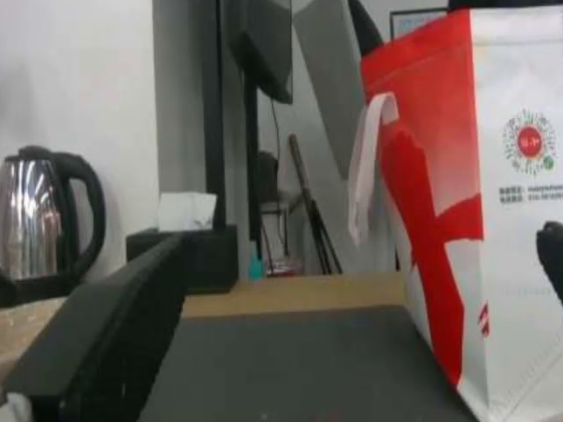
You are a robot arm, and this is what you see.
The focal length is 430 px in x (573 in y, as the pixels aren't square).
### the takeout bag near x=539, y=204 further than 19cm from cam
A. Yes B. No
A.

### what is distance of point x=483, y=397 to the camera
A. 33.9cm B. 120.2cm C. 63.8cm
A.

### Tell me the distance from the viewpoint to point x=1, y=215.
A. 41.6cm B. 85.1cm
B.

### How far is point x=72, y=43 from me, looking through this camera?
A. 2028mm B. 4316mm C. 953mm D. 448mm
C.

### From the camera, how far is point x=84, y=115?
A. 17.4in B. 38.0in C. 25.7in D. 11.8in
B.

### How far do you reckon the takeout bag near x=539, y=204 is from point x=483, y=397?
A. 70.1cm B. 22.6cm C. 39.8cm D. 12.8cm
D.

